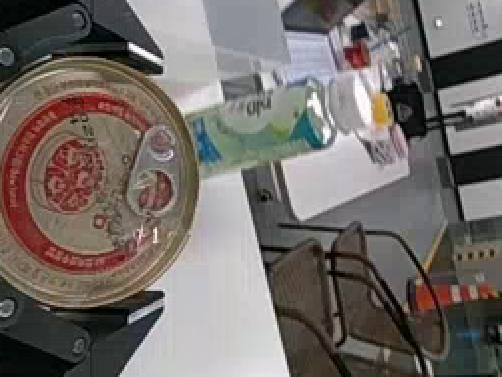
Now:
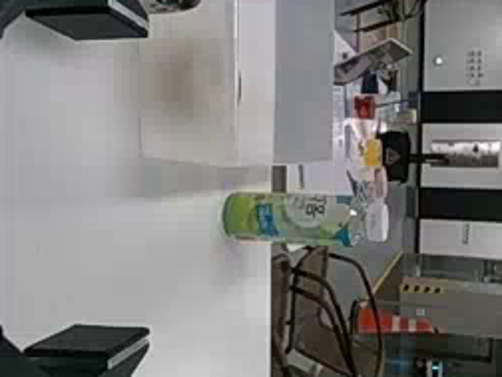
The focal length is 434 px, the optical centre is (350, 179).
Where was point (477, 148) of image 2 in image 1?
[499, 102]
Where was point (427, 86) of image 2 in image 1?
[433, 52]
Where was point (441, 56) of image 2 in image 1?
[440, 18]
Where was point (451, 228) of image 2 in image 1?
[491, 188]
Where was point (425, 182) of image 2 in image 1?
[454, 148]
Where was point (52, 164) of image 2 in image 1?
out of view
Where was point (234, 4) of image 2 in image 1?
out of view
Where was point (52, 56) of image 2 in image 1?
out of view
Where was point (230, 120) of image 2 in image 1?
out of view
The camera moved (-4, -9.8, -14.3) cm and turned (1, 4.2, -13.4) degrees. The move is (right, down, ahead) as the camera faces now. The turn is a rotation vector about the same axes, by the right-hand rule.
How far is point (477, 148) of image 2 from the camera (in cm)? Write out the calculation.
In image 1: (499, 102)
Lens distortion: small
With the camera's turn undone = (499, 102) rotated by (-1, -4.2, 13.4) degrees = (477, 143)
Disparity in y = 143 - 148 = -5 px, too small to triangulate
Estimated depth: about 845.6 cm
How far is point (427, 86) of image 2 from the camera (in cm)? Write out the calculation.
In image 1: (433, 52)
Lens distortion: small
With the camera's turn undone = (433, 52) rotated by (-1, -4.2, 13.4) degrees = (426, 80)
Disparity in y = 80 - 86 = -6 px, too small to triangulate
Estimated depth: about 860.2 cm
